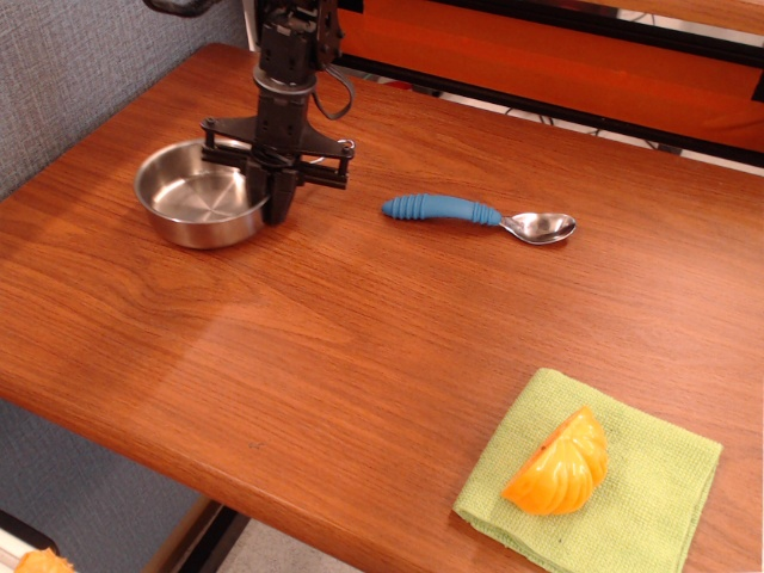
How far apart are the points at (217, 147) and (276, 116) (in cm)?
5.4
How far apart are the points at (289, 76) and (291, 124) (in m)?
0.034
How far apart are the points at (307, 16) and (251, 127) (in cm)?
8.3
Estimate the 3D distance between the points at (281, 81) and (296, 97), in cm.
1.3
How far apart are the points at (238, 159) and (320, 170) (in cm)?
5.6
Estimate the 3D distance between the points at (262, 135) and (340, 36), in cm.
8.0
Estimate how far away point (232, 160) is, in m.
0.495
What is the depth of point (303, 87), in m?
0.447
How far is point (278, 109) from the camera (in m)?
0.457
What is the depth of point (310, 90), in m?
0.449
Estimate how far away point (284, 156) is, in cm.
49.9
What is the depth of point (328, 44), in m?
0.438
